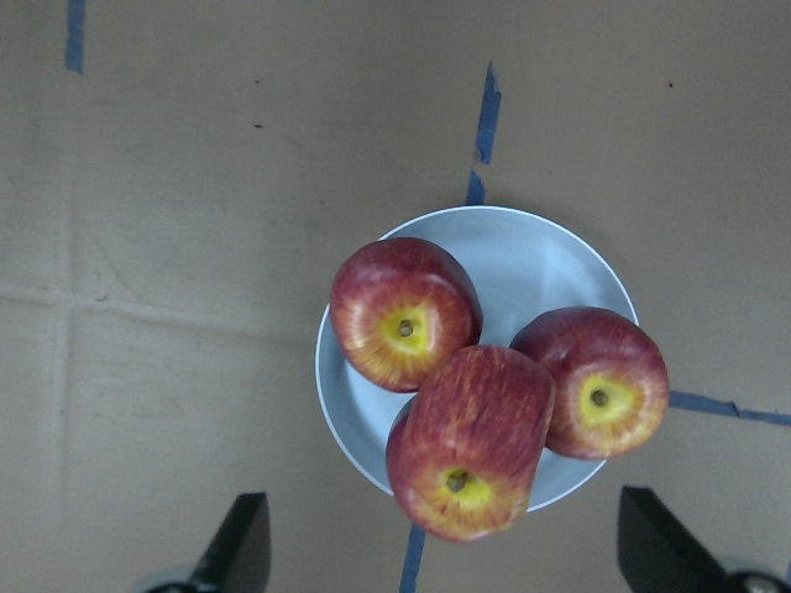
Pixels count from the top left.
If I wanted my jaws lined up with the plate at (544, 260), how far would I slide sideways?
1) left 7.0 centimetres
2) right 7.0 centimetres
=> 2
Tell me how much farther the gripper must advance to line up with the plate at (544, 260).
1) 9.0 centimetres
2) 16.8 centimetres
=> 2
